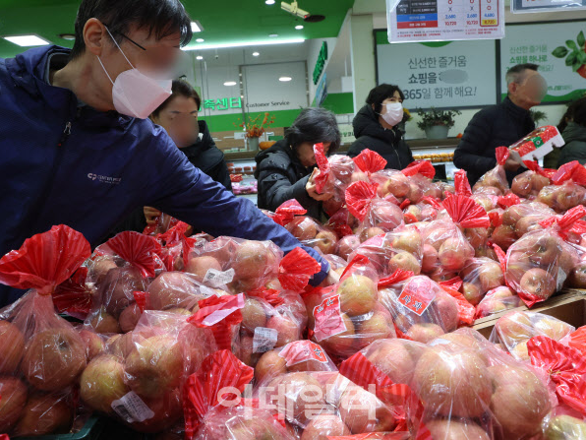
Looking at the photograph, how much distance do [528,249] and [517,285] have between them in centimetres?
15

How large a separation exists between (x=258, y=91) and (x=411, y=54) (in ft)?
22.3

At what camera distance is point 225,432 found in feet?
2.75

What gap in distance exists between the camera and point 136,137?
55.6 inches

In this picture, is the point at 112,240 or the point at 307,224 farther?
the point at 307,224

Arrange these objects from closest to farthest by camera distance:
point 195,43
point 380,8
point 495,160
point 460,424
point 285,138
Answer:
point 460,424, point 285,138, point 495,160, point 380,8, point 195,43

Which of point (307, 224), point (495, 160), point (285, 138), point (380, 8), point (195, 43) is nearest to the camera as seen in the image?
point (307, 224)

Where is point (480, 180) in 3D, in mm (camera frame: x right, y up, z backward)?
(1202, 252, -2797)

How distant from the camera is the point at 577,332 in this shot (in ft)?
3.85

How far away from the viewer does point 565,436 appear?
0.82m

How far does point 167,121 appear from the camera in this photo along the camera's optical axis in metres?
2.31

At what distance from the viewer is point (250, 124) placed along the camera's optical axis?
436 inches

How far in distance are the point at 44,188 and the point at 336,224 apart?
4.41ft

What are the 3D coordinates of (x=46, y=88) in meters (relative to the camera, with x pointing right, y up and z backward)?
(-0.69, 0.37, -1.23)

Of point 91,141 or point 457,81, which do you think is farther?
point 457,81

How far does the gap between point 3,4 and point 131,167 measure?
6.01 metres

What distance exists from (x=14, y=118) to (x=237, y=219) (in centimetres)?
73

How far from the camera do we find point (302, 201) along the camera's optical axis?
2187mm

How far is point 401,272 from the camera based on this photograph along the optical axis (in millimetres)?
1462

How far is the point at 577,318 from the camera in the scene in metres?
1.54

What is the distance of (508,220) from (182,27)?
1607 millimetres

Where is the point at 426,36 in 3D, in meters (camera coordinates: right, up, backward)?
(0.98, 1.35, -3.21)

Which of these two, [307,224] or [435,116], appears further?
[435,116]
